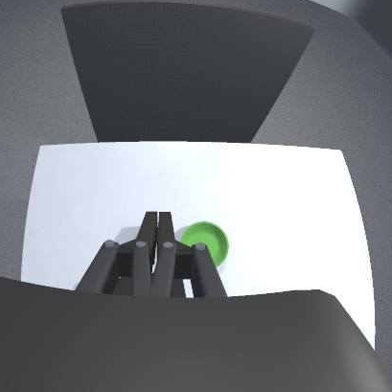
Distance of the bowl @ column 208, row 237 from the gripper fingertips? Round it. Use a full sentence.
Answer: The separation between the fingertips and the bowl measures 22 cm.
